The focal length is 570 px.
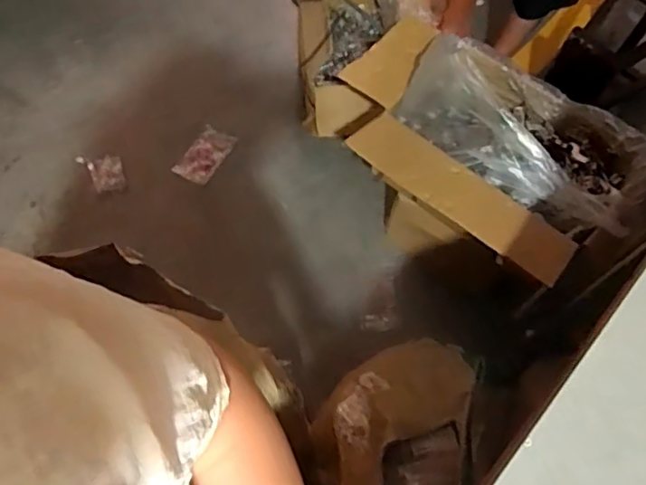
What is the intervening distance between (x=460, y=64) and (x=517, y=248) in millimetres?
335

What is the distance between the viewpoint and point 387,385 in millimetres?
1115

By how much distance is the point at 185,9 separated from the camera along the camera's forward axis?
5.867 ft

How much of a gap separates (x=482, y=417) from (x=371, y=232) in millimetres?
562

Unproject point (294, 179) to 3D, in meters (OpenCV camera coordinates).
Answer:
(-0.077, -0.169, 1.527)

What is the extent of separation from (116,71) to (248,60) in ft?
1.316

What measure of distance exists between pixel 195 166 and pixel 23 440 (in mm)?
1463

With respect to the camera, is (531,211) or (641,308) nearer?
(641,308)

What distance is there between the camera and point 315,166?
1529 mm

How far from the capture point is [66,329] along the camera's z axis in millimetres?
184

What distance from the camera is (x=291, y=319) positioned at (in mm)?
1393

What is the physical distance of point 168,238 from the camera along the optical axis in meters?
1.493

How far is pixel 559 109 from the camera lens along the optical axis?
44.56 inches

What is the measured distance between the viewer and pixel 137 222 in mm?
1513

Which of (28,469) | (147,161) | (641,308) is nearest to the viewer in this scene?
(28,469)

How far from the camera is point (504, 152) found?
3.309 ft

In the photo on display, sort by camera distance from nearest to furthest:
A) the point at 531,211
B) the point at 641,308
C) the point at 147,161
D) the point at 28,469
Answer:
the point at 28,469, the point at 641,308, the point at 531,211, the point at 147,161

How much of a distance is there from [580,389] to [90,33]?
176.4 centimetres

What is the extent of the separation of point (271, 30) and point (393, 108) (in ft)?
2.487

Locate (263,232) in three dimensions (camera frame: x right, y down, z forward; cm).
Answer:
(-15.5, -2.7, 148.1)

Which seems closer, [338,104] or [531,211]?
[531,211]

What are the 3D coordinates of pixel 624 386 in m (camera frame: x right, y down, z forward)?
(0.279, 0.133, 0.524)

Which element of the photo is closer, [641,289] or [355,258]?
[641,289]
